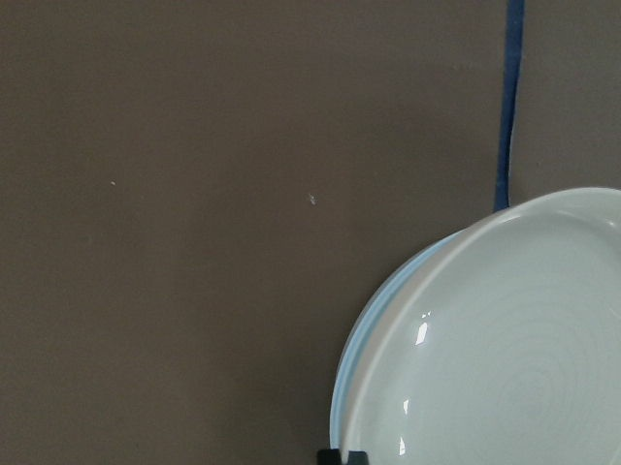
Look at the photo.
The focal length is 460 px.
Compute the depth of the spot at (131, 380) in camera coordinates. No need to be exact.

8 inches

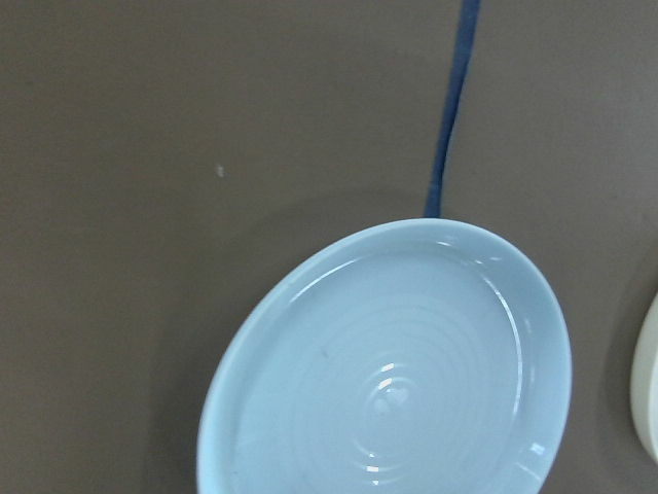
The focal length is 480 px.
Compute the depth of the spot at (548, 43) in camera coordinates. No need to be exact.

9 inches

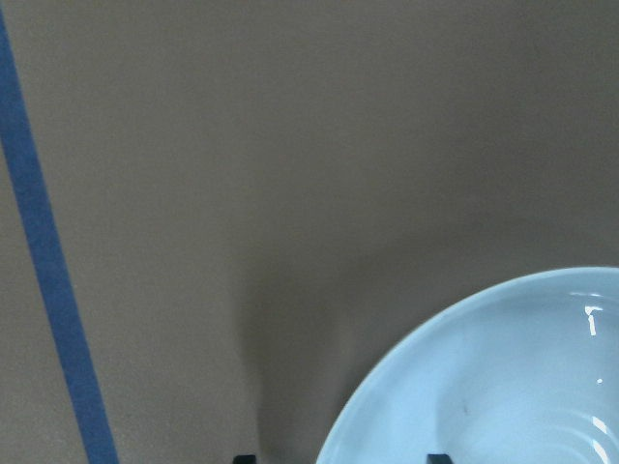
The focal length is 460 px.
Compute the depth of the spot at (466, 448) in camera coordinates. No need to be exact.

7 inches

